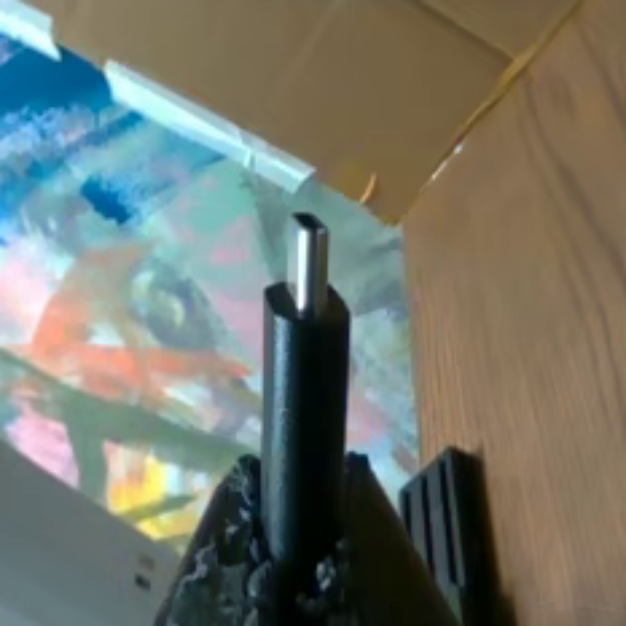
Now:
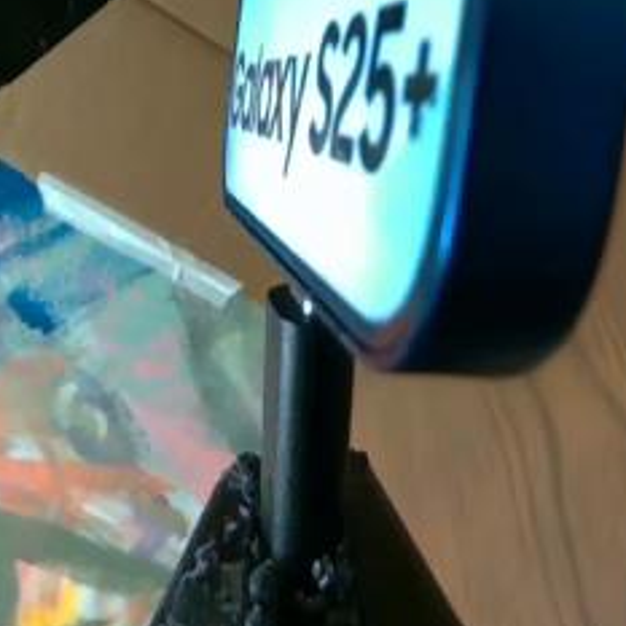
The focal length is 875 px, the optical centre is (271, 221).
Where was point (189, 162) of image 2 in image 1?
[256, 44]
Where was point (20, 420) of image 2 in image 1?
[100, 308]
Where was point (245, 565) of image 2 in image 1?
on the gripper
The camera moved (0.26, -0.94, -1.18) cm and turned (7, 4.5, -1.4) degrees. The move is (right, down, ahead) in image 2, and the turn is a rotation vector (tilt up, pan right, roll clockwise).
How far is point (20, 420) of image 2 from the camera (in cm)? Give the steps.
Match in image 1: (100, 308)
Lens distortion: small
With the camera's turn undone = (100, 308) rotated by (-7, -4.5, 1.4) degrees = (20, 415)
Disparity in y = 415 - 420 = -5 px, too small to triangulate
Depth by eye ~ 99.9 cm
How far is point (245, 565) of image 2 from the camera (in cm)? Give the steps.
Match in image 1: it moves with the camera, so can't triangulate
Depth by eye ~ 7.4 cm
